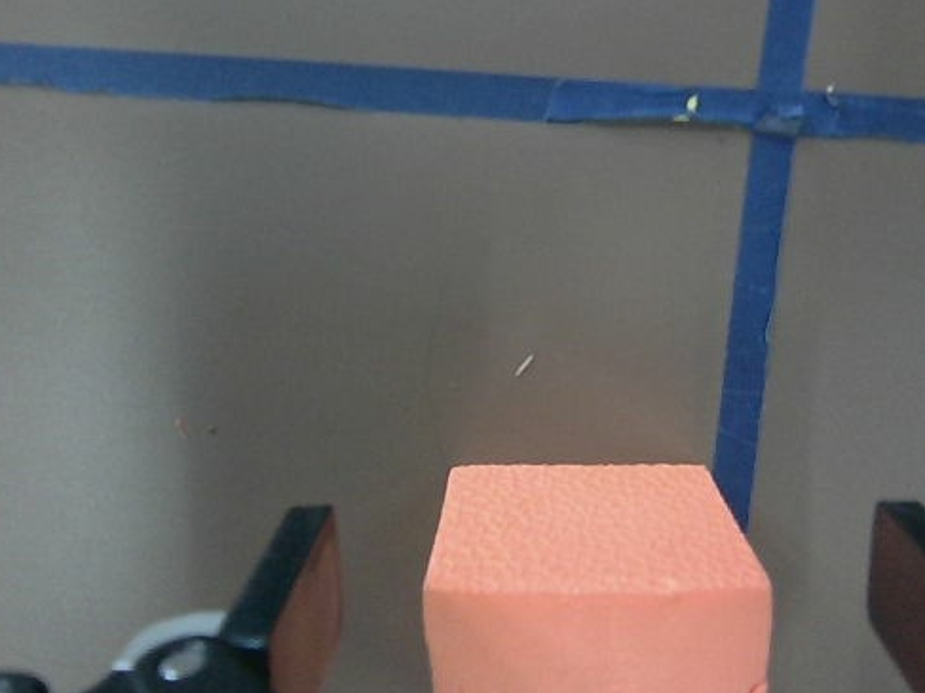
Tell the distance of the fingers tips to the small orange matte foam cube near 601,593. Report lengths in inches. 0.5 in
